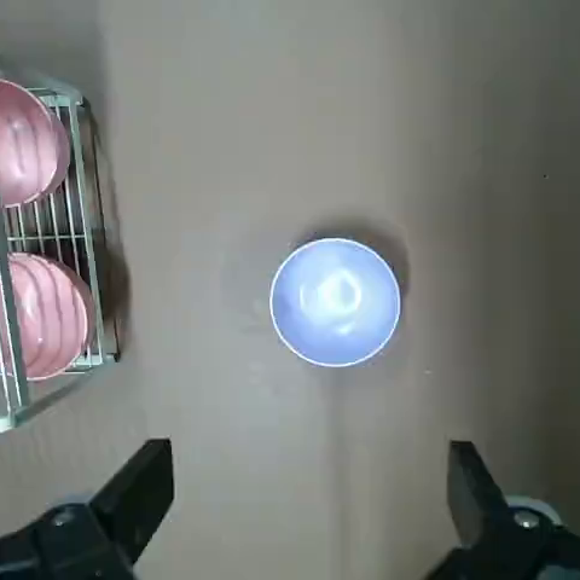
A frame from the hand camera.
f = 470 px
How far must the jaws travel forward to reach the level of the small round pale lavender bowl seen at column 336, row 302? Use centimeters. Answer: 36.1 centimeters
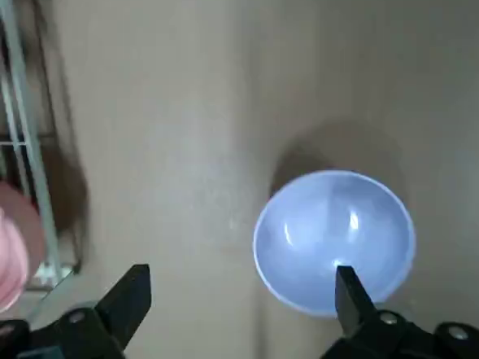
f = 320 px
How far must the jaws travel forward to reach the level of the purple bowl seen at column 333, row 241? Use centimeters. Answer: 14.2 centimeters
